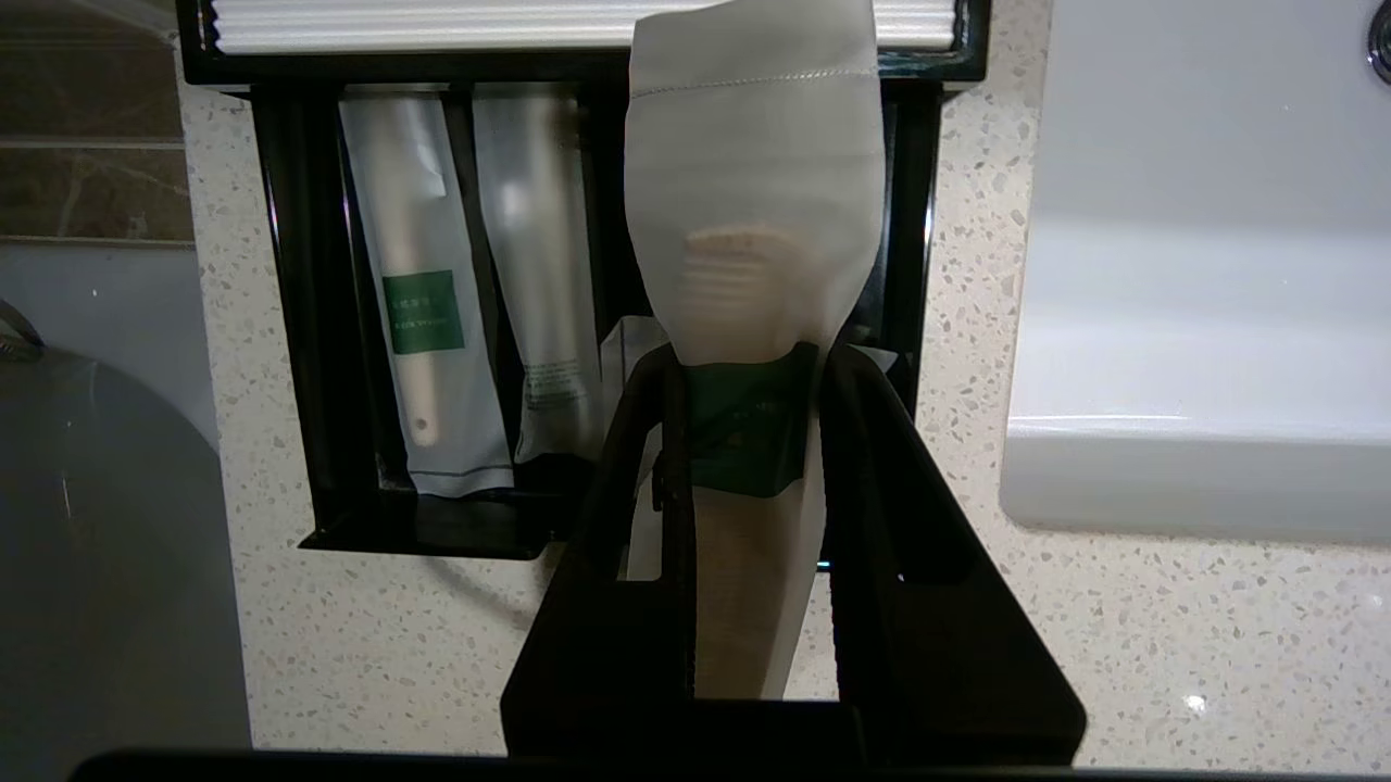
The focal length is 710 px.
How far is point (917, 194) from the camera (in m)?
0.213
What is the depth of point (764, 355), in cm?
12.3
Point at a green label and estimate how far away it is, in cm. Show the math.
Location: (424, 327)
Edges: (417, 272), (429, 351)
Apparent size = sqrt((429 - 417)^2 + (351 - 272)^2) = 80 px
Physical size: about 2.8 cm
Depth = focal length * physical size / apparent size = 710 * 2.8 / 80 = 24.8 cm
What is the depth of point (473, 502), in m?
0.271
